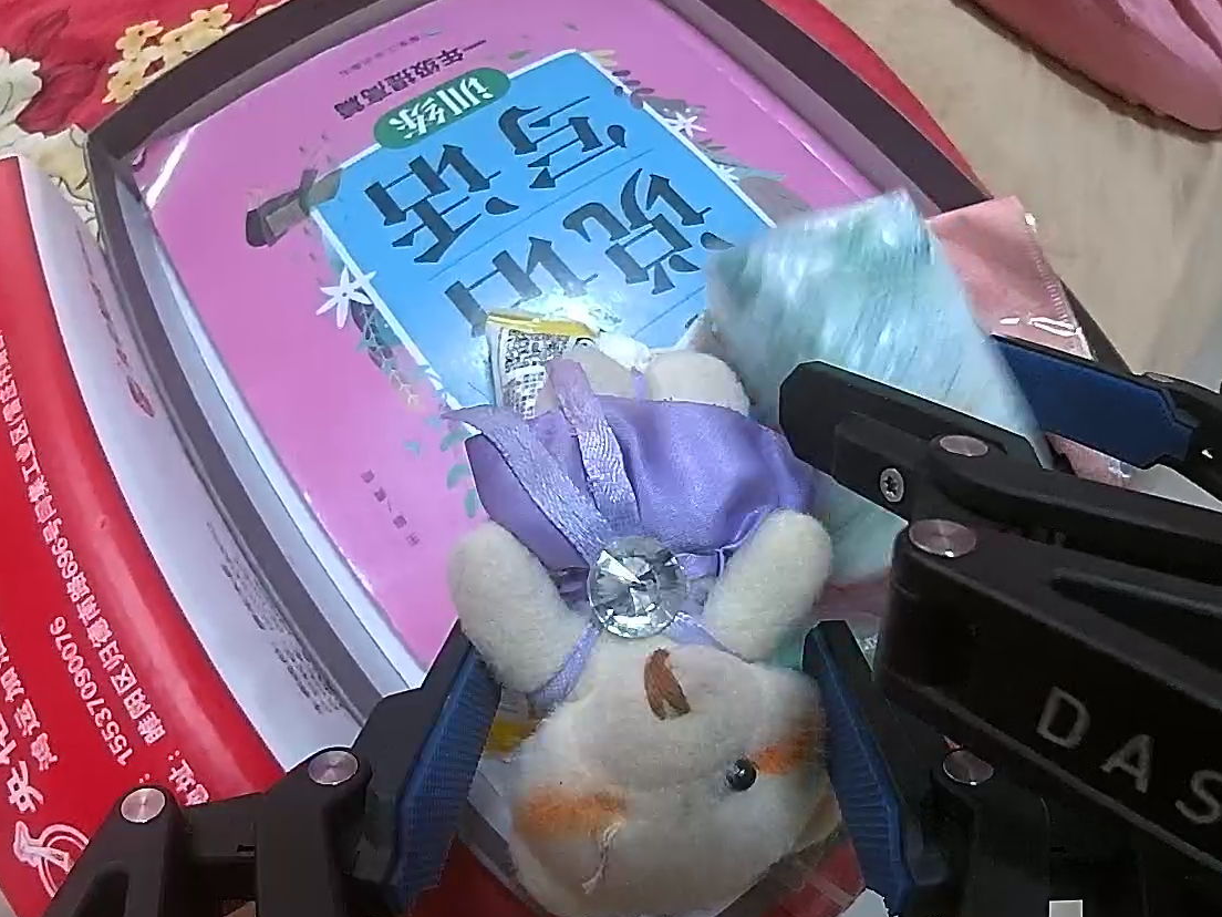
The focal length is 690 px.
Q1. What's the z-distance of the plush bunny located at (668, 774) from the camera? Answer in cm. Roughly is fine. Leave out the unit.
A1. 9

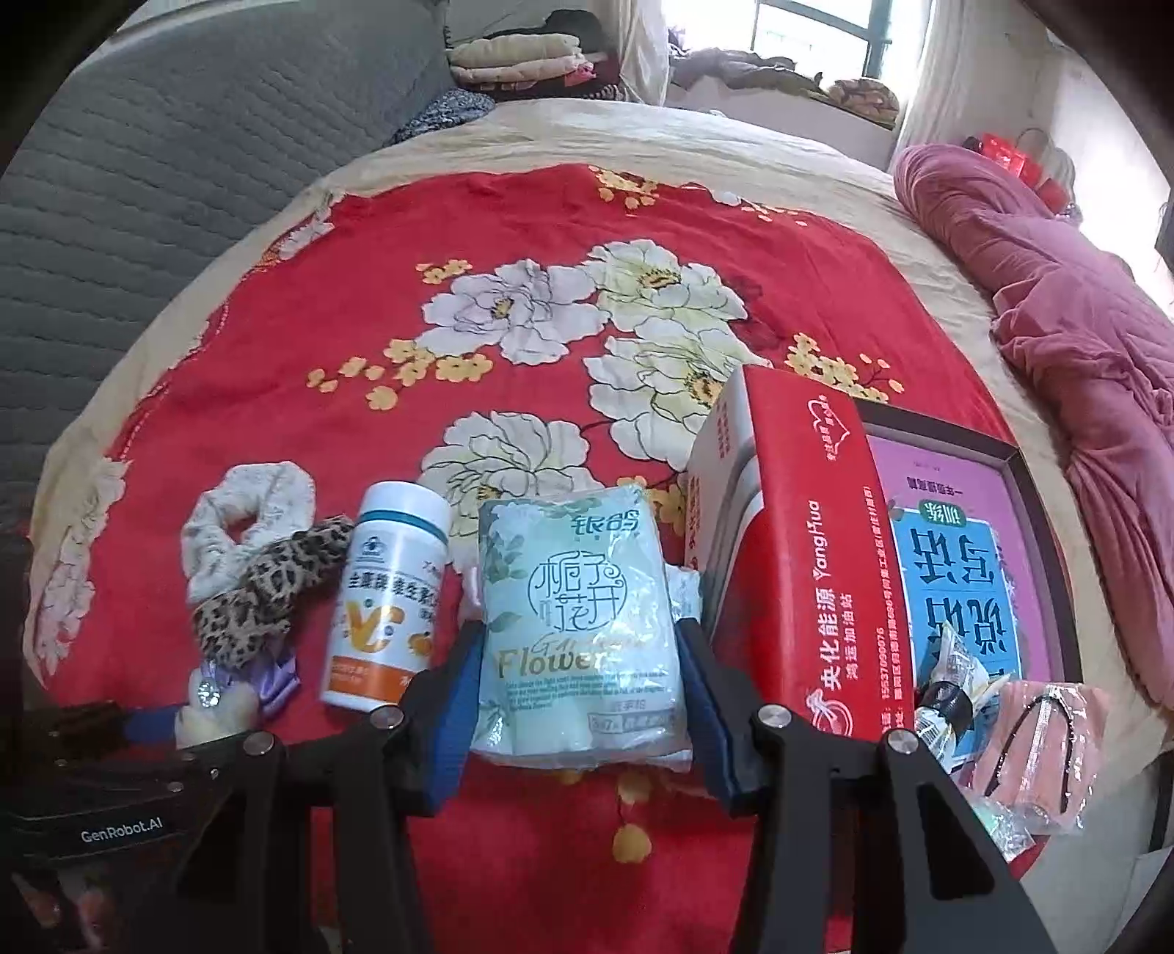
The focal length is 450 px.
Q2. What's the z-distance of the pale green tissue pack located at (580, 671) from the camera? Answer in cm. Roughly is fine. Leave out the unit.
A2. 10

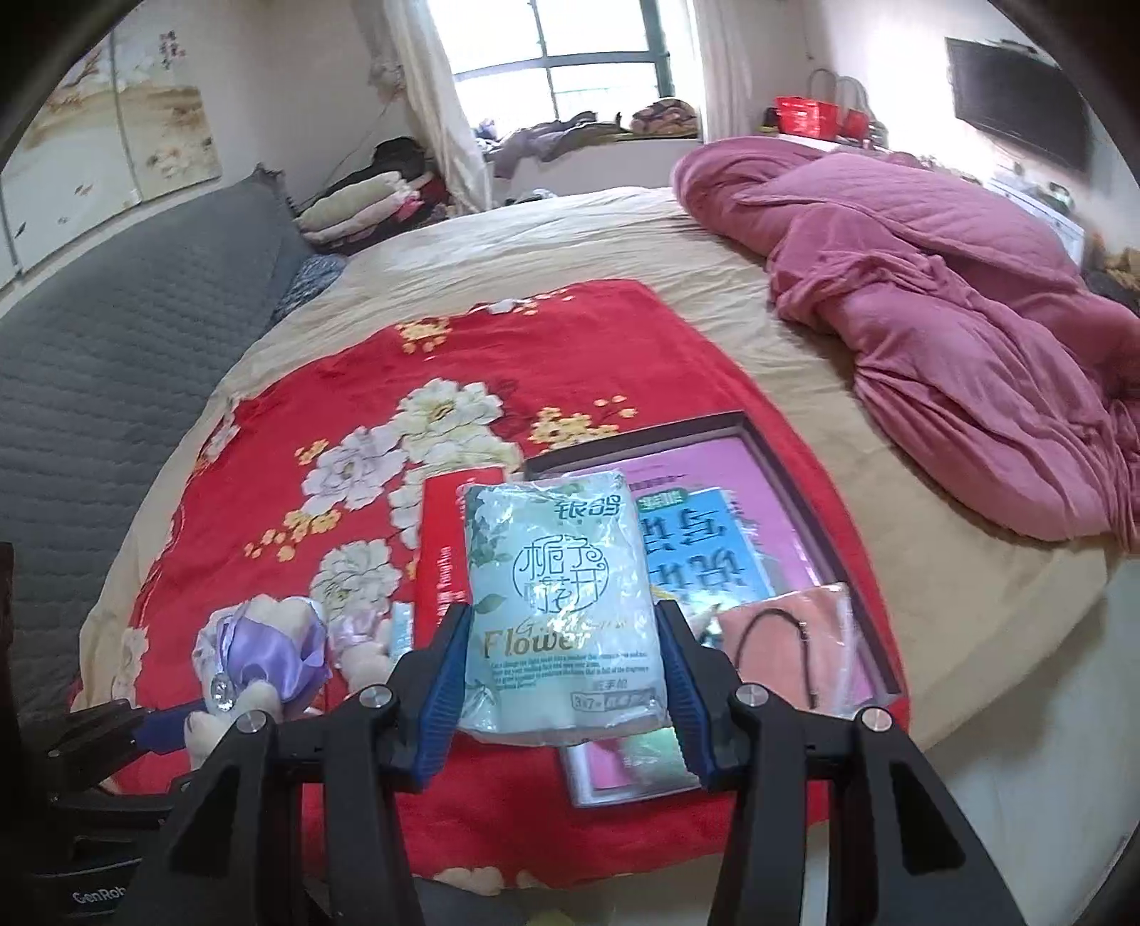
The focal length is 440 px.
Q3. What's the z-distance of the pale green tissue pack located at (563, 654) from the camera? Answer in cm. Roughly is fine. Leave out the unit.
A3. 10

